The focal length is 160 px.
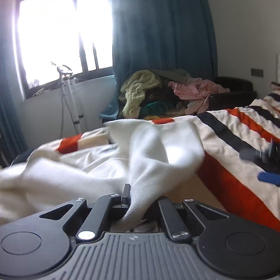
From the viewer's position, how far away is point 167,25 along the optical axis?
62.74 inches

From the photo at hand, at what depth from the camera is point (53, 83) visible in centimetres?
158.4

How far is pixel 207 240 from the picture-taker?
5.3cm

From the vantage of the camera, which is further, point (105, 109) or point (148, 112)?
point (105, 109)

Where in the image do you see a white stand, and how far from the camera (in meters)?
(72, 101), 1.554 meters

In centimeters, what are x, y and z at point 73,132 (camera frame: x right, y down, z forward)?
(-71.5, -9.2, 164.5)

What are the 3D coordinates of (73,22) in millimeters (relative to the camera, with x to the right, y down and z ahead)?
(-770, -1435, 1455)

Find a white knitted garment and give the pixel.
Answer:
[94,169]

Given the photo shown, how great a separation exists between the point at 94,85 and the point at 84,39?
61.9cm

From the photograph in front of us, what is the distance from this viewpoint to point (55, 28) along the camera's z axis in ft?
4.62

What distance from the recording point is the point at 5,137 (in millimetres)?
1322

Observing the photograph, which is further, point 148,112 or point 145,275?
point 148,112

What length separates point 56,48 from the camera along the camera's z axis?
151.7cm

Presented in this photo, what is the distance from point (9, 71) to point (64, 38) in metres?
0.76

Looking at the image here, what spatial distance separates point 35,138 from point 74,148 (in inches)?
54.72

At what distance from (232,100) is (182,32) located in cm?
112.3

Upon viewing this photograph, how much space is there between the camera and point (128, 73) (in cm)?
166.5

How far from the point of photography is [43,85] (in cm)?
155.0
